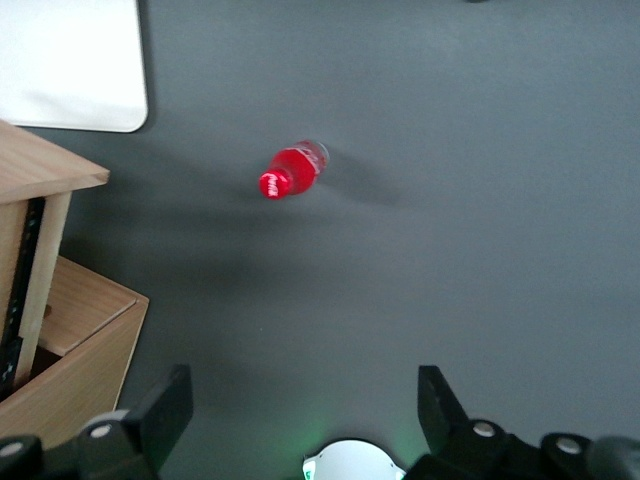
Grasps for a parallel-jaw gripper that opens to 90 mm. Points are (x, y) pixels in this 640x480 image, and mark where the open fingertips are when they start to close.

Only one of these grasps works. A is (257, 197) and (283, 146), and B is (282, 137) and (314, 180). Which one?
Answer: A

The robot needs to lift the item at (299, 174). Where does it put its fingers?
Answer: [[270, 153], [302, 196]]

